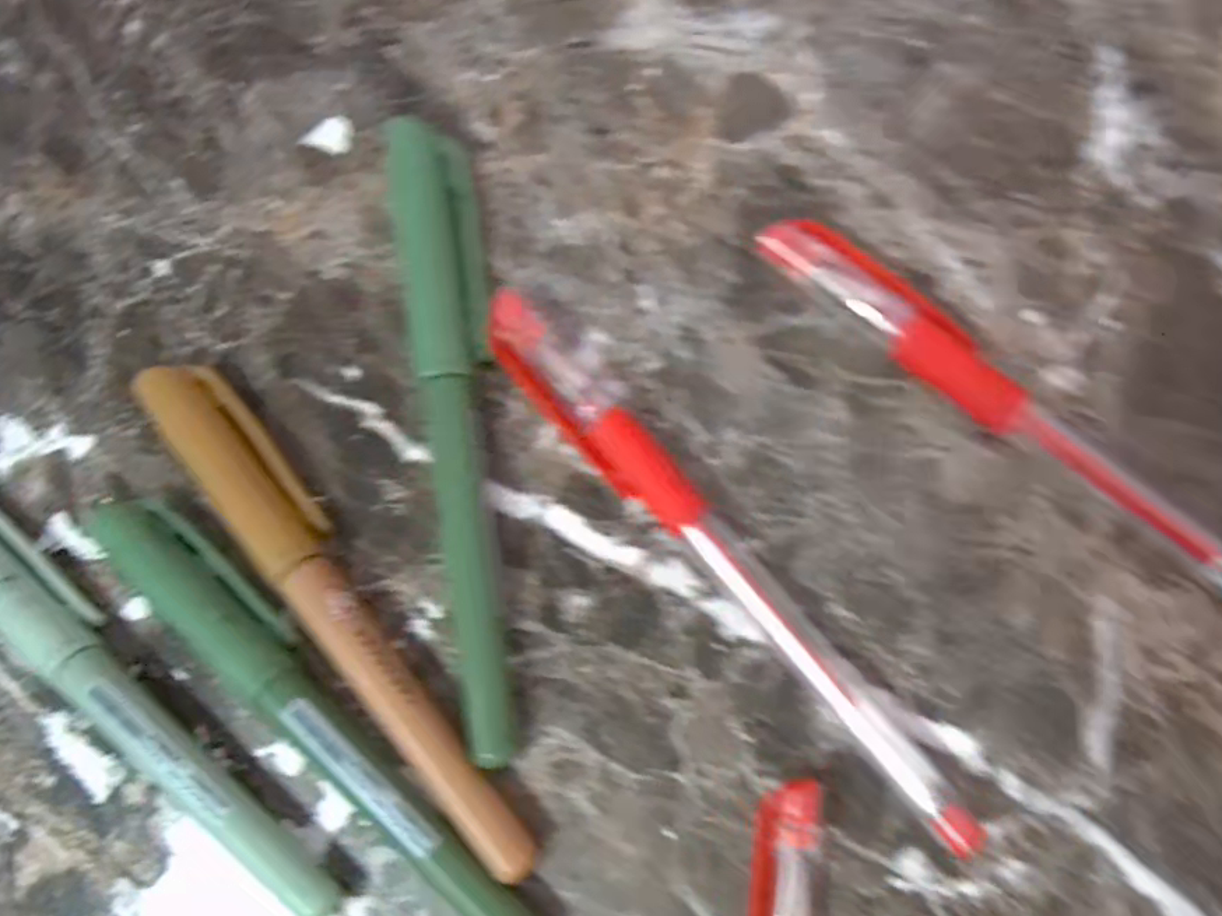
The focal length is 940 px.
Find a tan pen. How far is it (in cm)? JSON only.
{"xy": [264, 505], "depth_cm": 21.1}
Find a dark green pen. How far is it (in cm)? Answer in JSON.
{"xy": [227, 621], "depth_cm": 20.9}
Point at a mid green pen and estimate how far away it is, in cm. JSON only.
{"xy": [41, 616], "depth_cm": 21.6}
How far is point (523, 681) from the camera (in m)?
0.210
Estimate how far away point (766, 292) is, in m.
0.211
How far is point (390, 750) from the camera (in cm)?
21.3
